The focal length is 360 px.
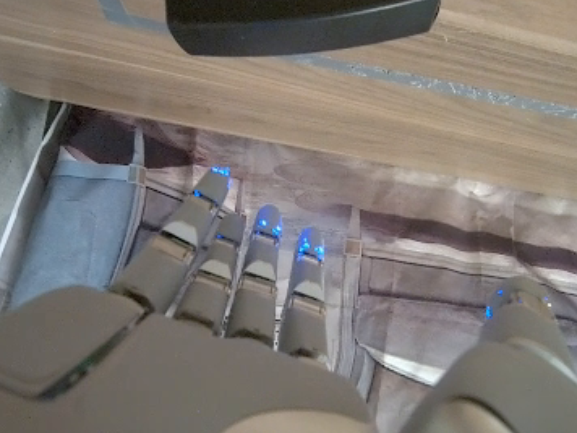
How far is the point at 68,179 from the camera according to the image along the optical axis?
51.1 centimetres

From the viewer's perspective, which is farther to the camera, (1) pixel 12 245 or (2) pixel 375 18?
(1) pixel 12 245

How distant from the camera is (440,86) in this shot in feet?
1.112

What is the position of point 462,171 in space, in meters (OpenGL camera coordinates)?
(0.267, 0.062, -0.564)

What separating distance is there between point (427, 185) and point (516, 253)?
181 millimetres

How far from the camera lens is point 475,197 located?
61.2cm

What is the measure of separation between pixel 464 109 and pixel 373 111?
90mm

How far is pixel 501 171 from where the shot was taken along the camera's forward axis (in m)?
0.539

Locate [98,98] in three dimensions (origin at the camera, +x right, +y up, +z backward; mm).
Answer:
(-258, 146, -502)

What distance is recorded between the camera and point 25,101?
0.559 m

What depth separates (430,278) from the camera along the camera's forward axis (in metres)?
0.543

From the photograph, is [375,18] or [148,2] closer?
[375,18]

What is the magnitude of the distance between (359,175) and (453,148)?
144 millimetres

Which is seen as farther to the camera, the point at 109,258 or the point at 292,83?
the point at 109,258

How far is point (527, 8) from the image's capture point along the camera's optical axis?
0.770ft

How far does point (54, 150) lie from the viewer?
20.54 inches

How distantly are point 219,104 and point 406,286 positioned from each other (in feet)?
1.155
